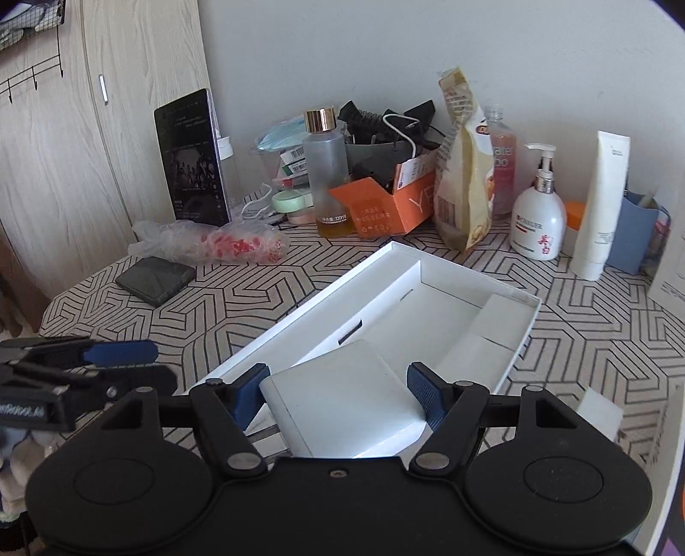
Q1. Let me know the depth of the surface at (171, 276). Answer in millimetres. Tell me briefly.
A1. The range from the camera to the surface at (171, 276) is 412 millimetres.

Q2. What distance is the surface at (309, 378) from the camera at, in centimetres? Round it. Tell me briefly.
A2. The distance from the camera to the surface at (309, 378) is 12 centimetres.

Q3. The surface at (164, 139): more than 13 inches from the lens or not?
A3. Yep

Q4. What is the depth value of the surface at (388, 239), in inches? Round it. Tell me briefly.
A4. The distance from the camera to the surface at (388, 239) is 17 inches.

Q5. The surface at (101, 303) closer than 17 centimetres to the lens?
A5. Nope

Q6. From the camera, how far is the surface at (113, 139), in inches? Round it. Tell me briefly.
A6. From the viewpoint of this photo, the surface at (113, 139) is 26 inches away.

